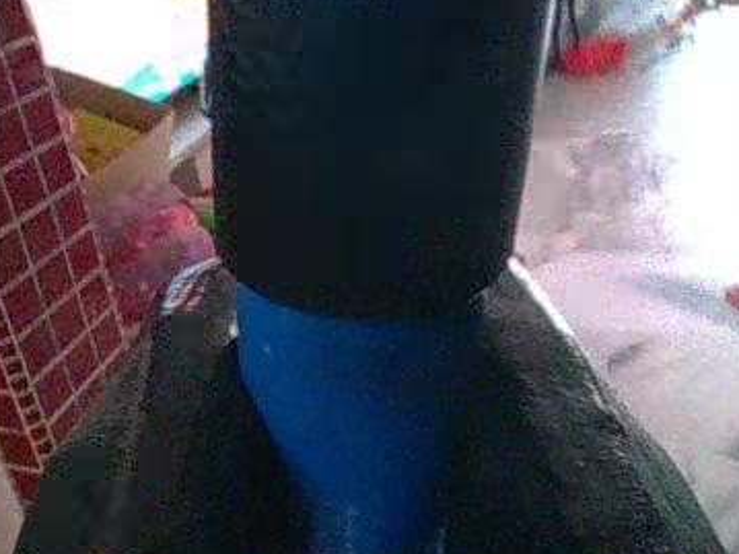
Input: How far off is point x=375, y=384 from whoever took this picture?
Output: ~2.5 inches
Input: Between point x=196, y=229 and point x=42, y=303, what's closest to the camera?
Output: point x=42, y=303
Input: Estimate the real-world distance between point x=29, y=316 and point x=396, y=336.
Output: ~30.0 inches
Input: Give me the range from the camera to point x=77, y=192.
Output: ~32.4 inches
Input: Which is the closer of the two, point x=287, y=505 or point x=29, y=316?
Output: point x=287, y=505
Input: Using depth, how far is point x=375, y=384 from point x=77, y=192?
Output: ~32.3 inches
